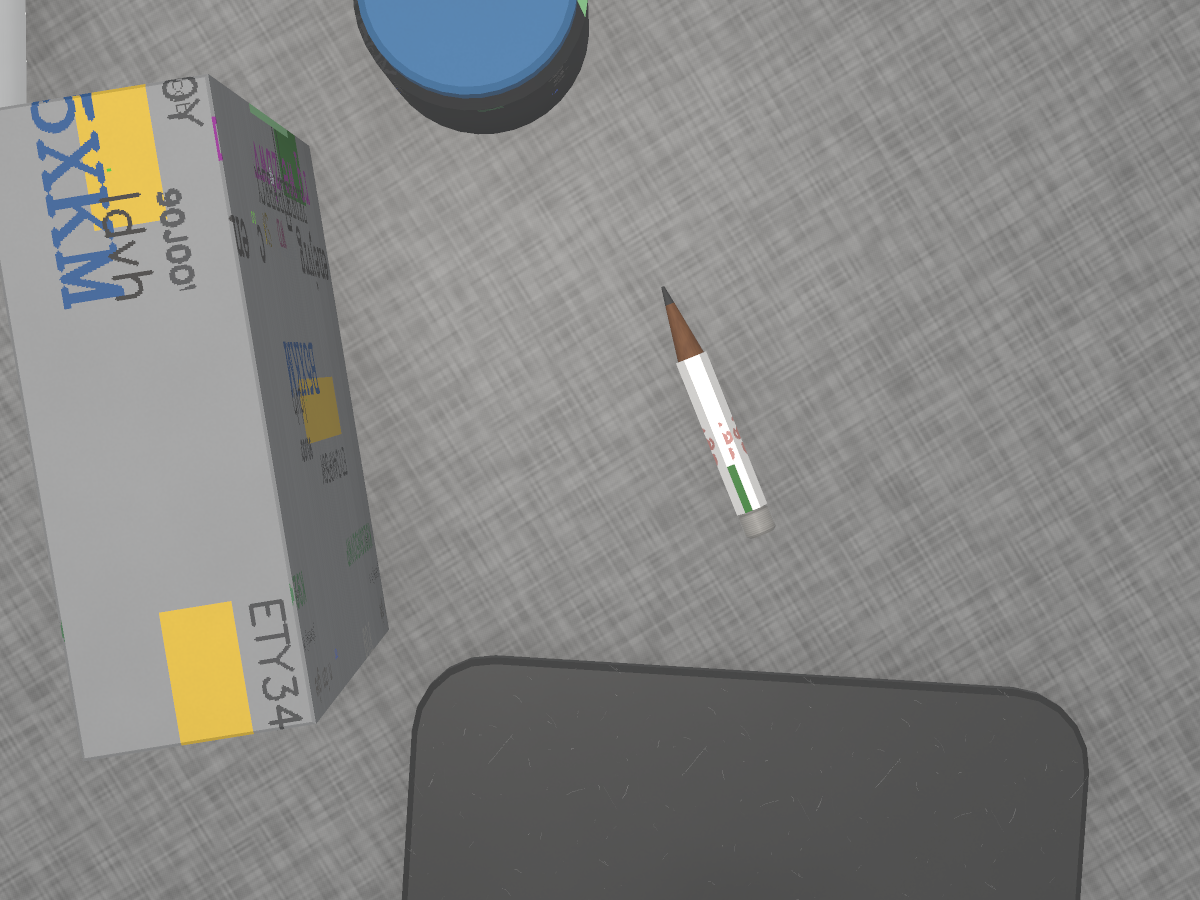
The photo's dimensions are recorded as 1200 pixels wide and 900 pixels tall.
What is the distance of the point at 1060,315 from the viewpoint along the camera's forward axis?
2.702 feet

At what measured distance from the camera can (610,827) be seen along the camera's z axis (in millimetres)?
820

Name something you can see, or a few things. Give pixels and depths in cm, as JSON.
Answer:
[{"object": "pencil", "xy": [719, 427], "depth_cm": 81.5}]

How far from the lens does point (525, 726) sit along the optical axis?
819 millimetres

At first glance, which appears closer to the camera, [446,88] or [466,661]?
[446,88]

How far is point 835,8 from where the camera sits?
820 mm

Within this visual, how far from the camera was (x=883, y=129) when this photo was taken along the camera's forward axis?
821mm

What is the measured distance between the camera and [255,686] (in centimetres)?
61.4

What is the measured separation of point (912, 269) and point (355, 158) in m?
0.184

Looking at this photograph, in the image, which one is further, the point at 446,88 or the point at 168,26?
the point at 168,26

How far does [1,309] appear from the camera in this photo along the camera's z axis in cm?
82.4

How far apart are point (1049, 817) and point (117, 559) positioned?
1.136 ft

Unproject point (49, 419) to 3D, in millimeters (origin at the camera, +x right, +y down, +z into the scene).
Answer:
(-133, -7, 612)

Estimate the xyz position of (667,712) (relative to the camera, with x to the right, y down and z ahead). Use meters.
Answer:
(0.022, 0.085, 0.818)

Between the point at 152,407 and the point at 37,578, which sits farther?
the point at 37,578

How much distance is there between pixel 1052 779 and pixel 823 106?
0.755ft

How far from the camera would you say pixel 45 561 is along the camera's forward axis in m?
0.827

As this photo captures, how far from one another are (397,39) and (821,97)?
0.167 meters
